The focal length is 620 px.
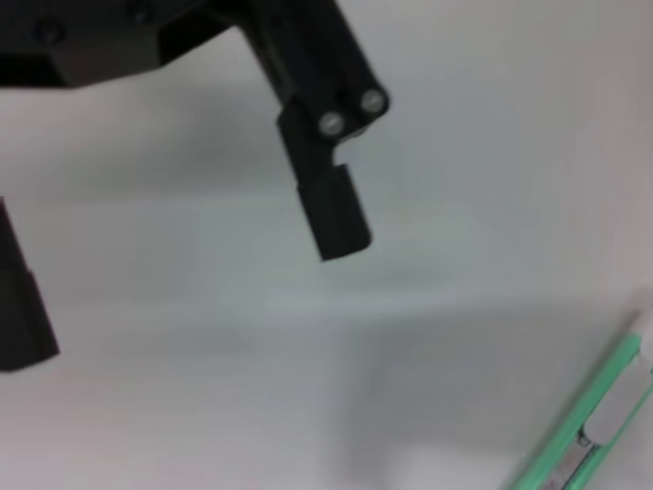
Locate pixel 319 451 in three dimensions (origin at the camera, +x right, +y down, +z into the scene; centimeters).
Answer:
(-0.4, 6.7, 20.3)

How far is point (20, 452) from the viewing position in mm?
204

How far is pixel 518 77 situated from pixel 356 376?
12.4 centimetres

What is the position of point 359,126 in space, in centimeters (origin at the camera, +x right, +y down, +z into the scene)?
(0.5, -2.4, 12.2)

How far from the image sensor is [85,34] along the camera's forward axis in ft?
0.365

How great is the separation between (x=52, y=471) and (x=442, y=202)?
0.519 ft

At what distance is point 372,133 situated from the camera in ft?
0.740

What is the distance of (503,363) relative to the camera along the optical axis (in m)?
0.207

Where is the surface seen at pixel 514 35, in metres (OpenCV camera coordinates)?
(0.068, -0.079, 0.233)

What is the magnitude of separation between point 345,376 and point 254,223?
0.204 ft

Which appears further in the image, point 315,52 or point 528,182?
point 528,182

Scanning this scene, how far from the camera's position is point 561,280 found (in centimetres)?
21.3

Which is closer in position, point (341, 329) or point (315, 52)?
point (315, 52)

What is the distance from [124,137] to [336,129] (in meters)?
0.131

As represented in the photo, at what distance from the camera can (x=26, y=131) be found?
22.8cm

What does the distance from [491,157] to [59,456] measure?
0.178 meters

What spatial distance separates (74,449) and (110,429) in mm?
13

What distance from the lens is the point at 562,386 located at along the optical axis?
0.674 feet

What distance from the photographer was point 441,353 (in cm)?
20.8

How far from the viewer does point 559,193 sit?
22.0 cm
